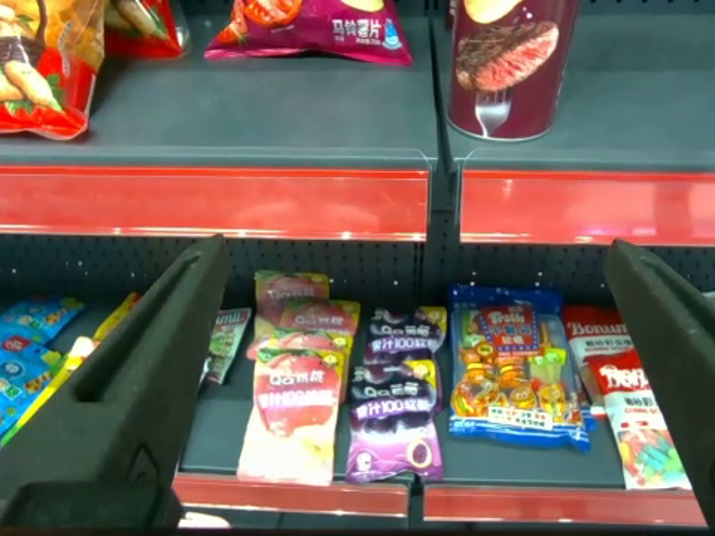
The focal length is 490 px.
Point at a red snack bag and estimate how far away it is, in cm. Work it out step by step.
Pixel: (349, 29)
Edges: (224, 27), (402, 33)
Apparent size = √((402 - 224)² + (33 - 27)²) = 178 px
True size ≈ 14.2 cm
Distance = focal length × true size / apparent size = 490 × 14.2 / 178 = 39.1 cm
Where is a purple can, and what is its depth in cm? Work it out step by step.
Pixel: (511, 32)
Edges: (451, 64), (561, 71)
Apparent size = √((561 - 451)² + (71 - 64)²) = 110 px
True size ≈ 6.0 cm
Distance = focal length × true size / apparent size = 490 × 6.0 / 110 = 26.7 cm
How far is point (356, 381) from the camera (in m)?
0.635
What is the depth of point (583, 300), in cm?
74.1
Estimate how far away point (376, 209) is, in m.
0.268
